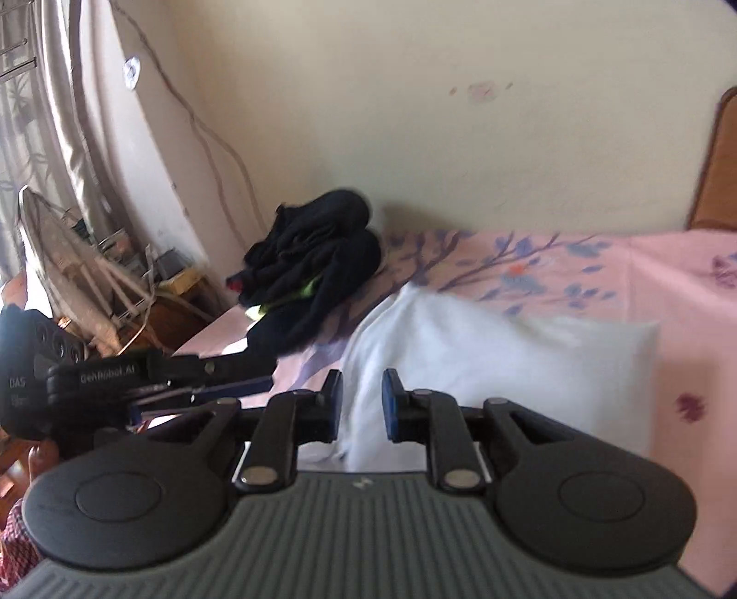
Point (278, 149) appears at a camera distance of 66 cm.
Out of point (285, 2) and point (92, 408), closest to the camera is point (92, 408).
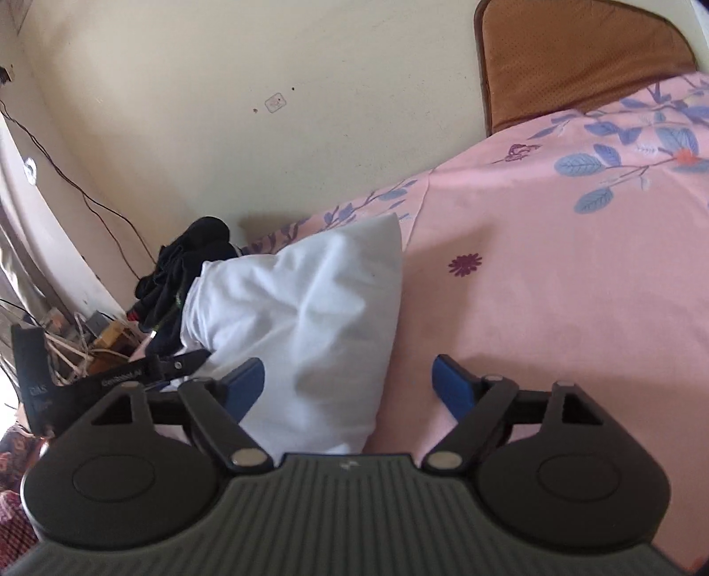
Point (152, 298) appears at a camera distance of 47 cm.
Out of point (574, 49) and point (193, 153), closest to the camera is point (574, 49).
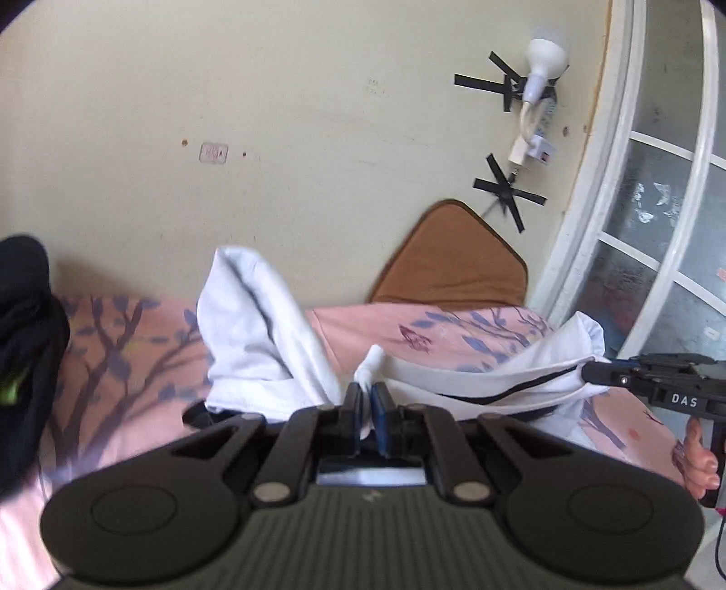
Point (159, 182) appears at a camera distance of 34 cm.
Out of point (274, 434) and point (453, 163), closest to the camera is point (274, 434).
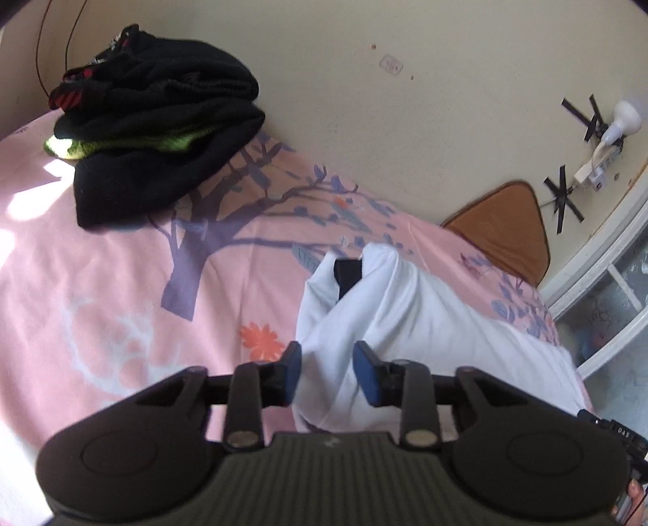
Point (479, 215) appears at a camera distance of 56 cm.
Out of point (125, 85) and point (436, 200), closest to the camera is point (125, 85).
